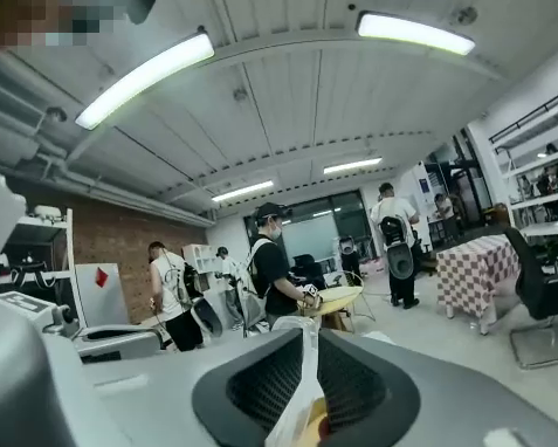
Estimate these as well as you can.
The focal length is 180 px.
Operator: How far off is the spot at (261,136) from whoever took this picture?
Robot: 2.64 m.
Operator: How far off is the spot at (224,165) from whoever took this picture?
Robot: 3.19 m.
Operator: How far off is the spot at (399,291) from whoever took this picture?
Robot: 2.05 m.
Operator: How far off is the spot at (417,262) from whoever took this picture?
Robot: 3.07 m.
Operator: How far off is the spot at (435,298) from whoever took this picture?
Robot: 1.79 m.
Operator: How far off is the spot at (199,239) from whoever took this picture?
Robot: 4.83 m.
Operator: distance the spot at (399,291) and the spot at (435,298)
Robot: 0.59 m.
